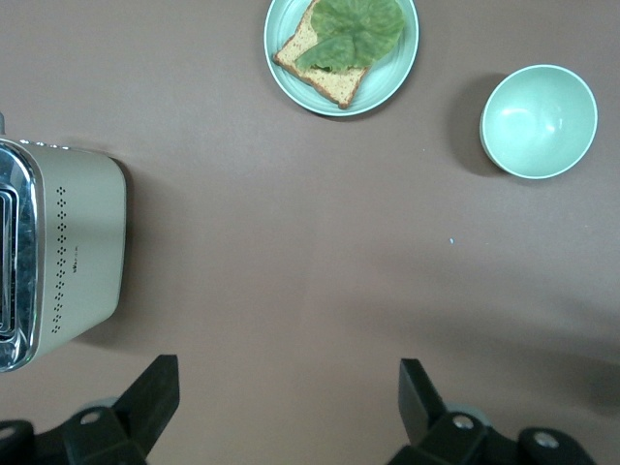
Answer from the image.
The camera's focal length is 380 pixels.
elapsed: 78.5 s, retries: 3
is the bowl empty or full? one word Empty
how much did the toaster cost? Can't tell the toaster's price from the photo.
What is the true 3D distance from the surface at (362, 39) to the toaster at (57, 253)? Approximately 44.1cm.
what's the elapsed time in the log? Elapsed time is 78.5 s.
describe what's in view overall A plain grey-brown surface is seen from above, with a toaster at the left edge, a plate holding bread and a leafy green at the top, and a mint-coloured bowl at the upper right. Two black gripper fingers reach in from the bottom edge.
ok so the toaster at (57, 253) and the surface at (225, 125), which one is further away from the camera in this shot The surface at (225, 125).
